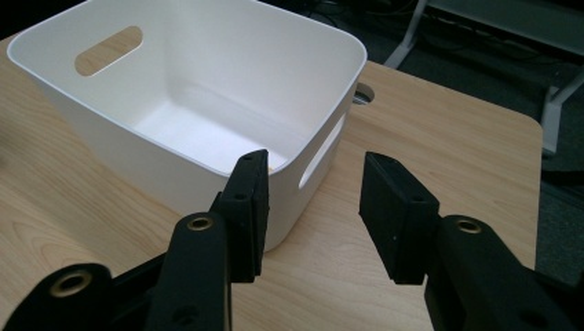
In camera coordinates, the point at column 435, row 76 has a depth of 1.521 metres.
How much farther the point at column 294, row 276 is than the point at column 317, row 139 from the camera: 0.073 metres.
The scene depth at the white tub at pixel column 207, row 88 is 0.408 metres.
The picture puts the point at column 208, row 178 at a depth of 0.183 metres.
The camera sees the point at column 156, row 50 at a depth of 0.358 metres.
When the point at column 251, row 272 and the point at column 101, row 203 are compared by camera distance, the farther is the point at column 101, row 203.
